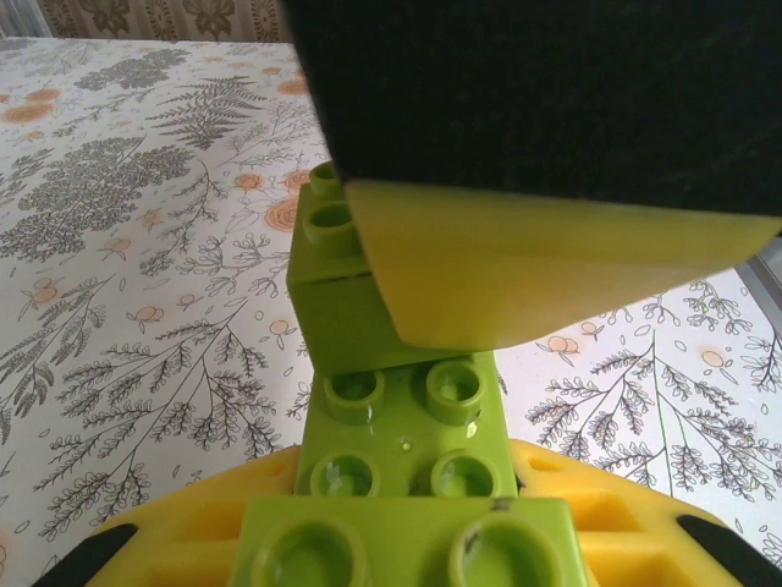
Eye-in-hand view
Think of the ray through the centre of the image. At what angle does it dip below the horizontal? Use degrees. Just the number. 44
